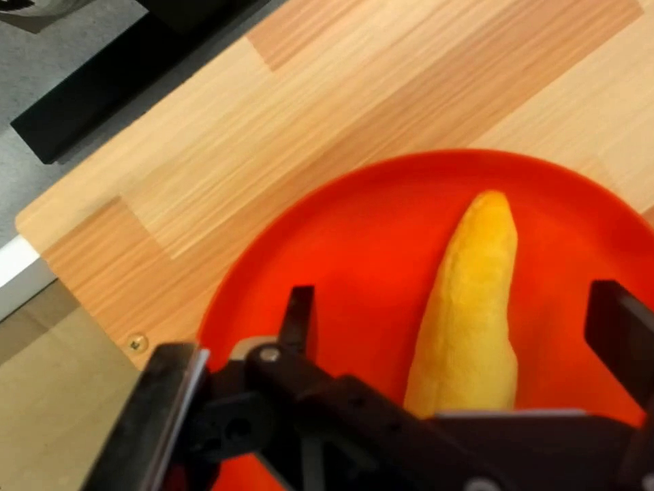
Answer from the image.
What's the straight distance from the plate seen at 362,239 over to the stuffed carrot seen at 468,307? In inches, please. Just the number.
1.8
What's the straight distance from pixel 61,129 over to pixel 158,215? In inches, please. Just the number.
24.8
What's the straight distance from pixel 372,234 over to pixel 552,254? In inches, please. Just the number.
2.7
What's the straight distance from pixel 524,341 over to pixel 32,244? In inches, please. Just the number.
7.3
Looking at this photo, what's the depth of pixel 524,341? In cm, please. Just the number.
18.6
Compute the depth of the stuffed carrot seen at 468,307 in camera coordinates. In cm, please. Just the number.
16.6
